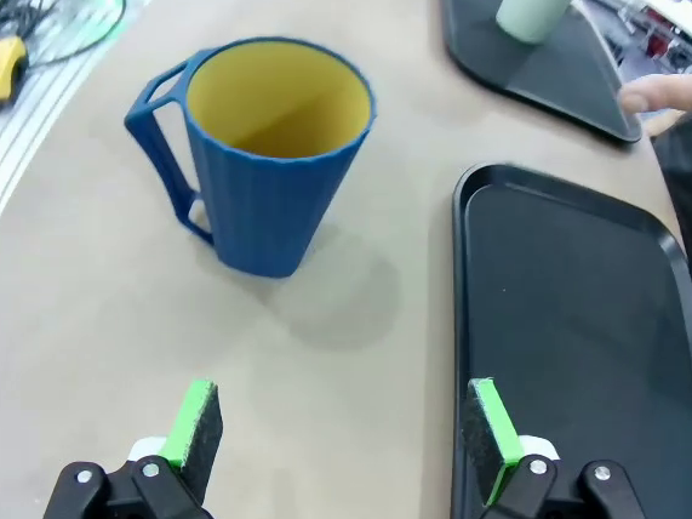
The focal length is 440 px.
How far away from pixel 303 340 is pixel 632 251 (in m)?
0.301

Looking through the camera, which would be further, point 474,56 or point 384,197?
point 474,56

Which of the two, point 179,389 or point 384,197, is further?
point 384,197

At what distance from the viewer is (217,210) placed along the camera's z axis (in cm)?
19.4

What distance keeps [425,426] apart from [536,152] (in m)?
0.266

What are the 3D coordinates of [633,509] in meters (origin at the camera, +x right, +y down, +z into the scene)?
(0.060, 0.052, 0.066)

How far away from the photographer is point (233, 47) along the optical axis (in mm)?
176

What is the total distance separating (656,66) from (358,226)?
378.4cm

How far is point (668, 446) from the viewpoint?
257 millimetres

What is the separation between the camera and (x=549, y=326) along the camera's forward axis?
28.1 centimetres

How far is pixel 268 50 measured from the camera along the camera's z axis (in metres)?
0.185

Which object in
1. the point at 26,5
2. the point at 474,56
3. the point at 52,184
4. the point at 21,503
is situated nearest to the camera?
the point at 21,503

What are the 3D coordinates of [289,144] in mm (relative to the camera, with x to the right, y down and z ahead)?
(-31, -63, 234)

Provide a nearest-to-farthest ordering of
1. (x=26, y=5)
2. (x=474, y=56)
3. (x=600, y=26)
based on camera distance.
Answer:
1. (x=474, y=56)
2. (x=26, y=5)
3. (x=600, y=26)

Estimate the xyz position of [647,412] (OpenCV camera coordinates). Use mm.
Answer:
(233, 118, 267)

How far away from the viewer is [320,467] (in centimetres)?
21.3

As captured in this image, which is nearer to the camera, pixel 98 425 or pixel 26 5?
pixel 98 425

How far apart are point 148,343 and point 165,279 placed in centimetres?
4.0

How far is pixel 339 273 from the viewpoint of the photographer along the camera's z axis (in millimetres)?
269

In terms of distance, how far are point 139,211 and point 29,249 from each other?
0.260ft

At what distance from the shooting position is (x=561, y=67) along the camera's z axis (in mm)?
457

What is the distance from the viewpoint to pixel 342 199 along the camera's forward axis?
29.5 cm

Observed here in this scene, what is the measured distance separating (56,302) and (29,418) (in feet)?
0.230
